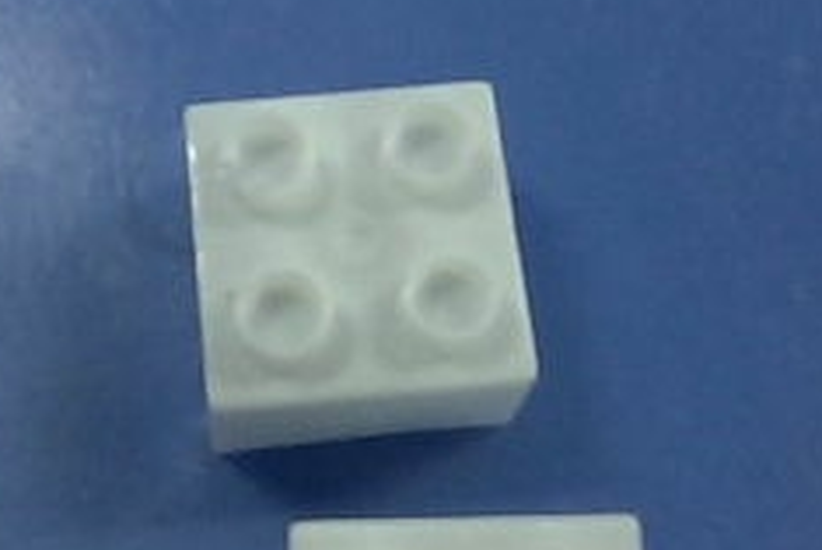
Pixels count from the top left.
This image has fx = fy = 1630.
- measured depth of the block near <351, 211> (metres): 0.162
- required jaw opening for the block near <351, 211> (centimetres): 3.1
